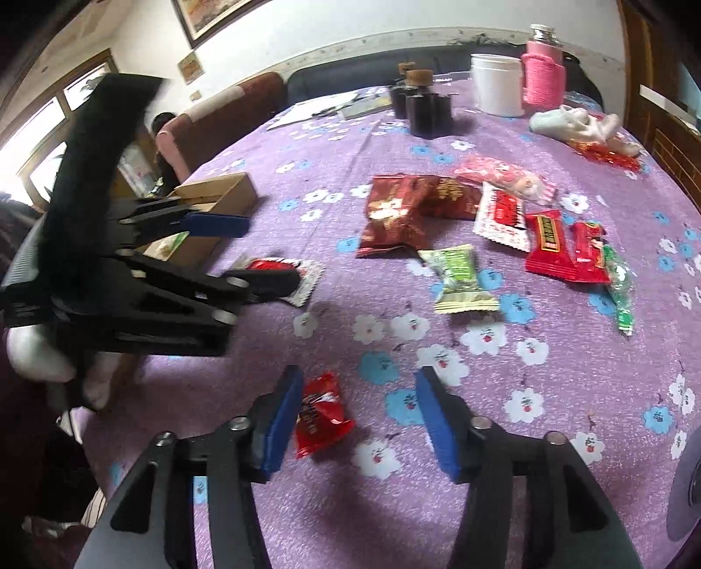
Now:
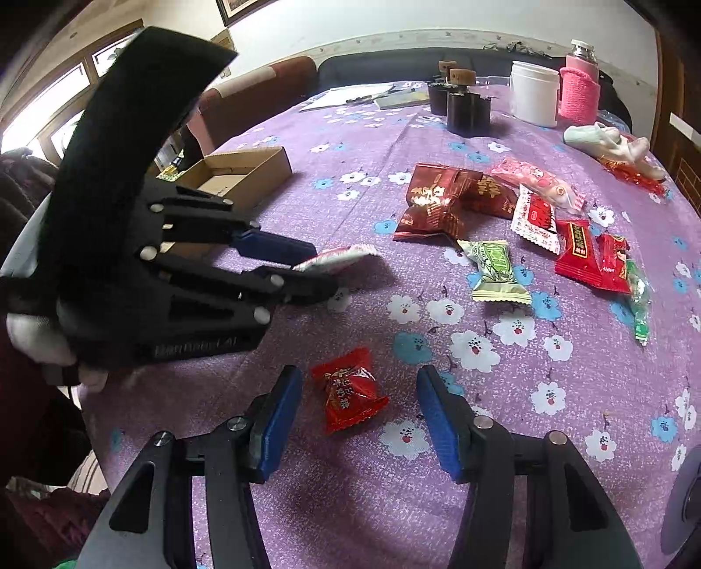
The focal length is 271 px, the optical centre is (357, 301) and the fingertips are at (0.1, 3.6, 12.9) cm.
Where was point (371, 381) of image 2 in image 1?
[338, 405]
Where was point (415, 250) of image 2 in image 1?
[378, 265]
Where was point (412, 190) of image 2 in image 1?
[369, 204]
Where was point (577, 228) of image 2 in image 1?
[547, 220]
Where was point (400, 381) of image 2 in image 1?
[367, 402]
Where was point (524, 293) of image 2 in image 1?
[490, 299]
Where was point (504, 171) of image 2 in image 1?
[468, 170]
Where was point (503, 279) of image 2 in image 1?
[465, 288]
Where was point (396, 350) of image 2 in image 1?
[362, 371]
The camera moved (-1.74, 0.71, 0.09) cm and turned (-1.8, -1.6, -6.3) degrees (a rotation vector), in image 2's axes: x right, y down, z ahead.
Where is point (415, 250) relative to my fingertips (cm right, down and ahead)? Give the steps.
Match in image 1: (378, 265)
Lens distortion: too large to triangulate
Depth: about 17.4 cm
Right of the camera: about 3.9 cm
Down from the camera: about -3.4 cm
Offset = (right, down, depth) - fingertips = (3.9, -3.4, 17.4) - (0.1, 3.6, 12.9) = (3.8, -7.0, 4.5) cm
If I closed now, would that point be between the fingertips? no
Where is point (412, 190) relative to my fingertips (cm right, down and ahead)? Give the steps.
Match in image 1: (369, 204)
Lens distortion: too large to triangulate
Depth: about 17.3 cm
Right of the camera: about 3.8 cm
Down from the camera: about -7.7 cm
Offset = (right, down, depth) - fingertips = (3.8, -7.7, 17.3) - (0.1, 3.6, 12.9) = (3.7, -11.3, 4.4) cm
If I closed now, would that point be between the fingertips? no
